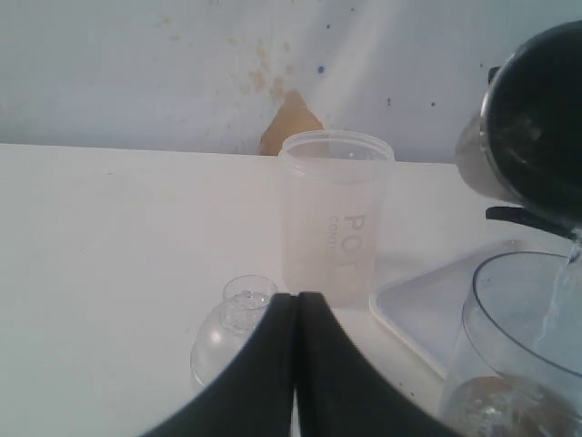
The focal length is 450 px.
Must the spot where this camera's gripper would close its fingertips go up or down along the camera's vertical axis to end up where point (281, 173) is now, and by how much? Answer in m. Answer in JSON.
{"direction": "up", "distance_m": 0.053}

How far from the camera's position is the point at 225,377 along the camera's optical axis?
77 millimetres

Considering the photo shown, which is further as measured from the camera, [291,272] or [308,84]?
[308,84]

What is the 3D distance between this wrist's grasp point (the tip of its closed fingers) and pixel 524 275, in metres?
0.161

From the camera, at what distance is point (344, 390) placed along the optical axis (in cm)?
7.2

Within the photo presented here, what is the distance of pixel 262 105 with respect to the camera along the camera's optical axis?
26.91 inches

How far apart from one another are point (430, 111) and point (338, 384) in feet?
2.160

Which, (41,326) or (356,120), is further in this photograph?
(356,120)

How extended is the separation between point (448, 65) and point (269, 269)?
1.345 feet

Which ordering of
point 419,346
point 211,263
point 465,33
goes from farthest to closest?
point 465,33 → point 211,263 → point 419,346

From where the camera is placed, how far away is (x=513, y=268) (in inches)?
8.94

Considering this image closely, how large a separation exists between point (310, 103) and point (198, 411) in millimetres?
640

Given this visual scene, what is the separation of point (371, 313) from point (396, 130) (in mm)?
372

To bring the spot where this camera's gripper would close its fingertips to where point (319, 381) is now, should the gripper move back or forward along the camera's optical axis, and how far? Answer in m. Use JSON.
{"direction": "back", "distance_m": 0.044}

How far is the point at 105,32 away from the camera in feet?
2.100

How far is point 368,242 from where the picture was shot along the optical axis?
0.381 m

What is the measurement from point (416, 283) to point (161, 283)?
0.796ft

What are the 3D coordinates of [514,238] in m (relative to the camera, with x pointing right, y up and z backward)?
(0.257, -0.046, -0.515)

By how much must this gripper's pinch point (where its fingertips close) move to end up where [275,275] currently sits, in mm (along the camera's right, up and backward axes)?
(-15, -44, -319)

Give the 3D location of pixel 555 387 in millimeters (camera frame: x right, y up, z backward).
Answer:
(106, -75, -180)

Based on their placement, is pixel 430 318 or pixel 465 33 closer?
pixel 430 318

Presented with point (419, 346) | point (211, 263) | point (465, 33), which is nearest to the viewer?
point (419, 346)

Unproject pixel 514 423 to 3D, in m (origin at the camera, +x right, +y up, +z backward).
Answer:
(0.098, -0.098, -0.197)

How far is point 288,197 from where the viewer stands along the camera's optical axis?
0.375m

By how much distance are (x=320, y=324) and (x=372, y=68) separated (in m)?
0.605

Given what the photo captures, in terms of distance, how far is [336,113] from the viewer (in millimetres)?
685

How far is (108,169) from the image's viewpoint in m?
0.621
